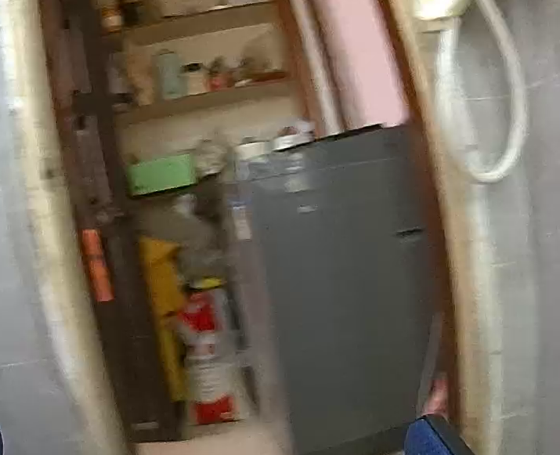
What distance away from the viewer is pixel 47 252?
0.717 metres

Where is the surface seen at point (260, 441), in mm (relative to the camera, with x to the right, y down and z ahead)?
(-48, 687, 1451)

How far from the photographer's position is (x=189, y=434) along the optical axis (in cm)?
156.4

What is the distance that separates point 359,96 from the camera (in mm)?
1679

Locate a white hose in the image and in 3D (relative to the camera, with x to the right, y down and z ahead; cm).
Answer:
(517, 106), at (39.6, -20.4, 71.1)

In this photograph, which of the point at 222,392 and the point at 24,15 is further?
the point at 222,392

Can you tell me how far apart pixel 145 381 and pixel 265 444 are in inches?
18.02

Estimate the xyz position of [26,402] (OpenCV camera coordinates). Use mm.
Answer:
(-429, 298, 701)

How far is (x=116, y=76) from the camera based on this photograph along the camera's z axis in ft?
6.241

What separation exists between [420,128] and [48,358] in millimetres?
792

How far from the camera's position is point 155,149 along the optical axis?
2.004 meters

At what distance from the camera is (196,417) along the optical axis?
1.620 meters

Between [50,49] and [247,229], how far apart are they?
617mm

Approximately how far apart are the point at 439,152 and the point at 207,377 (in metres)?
1.166

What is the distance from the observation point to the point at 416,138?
3.011 feet

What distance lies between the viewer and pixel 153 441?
151.6 cm

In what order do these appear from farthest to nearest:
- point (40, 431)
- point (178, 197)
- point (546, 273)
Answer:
point (178, 197)
point (546, 273)
point (40, 431)

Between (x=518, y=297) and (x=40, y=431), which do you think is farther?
(x=518, y=297)
